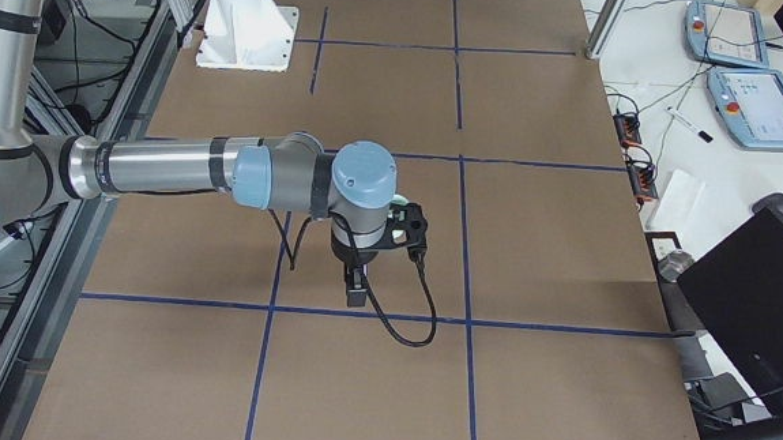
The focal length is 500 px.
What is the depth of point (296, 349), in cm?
97.7
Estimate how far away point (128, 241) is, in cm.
110.5
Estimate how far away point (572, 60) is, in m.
1.439
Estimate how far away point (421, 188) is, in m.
1.188
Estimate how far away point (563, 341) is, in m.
0.986
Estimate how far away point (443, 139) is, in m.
1.272
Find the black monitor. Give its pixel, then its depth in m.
(750, 288), 0.821 m
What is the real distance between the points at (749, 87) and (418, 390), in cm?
134.2
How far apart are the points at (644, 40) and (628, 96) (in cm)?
27.6
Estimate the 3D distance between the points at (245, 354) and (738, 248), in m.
0.891
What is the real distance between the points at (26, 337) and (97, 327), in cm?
103.6
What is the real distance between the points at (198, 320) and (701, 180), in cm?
128.8
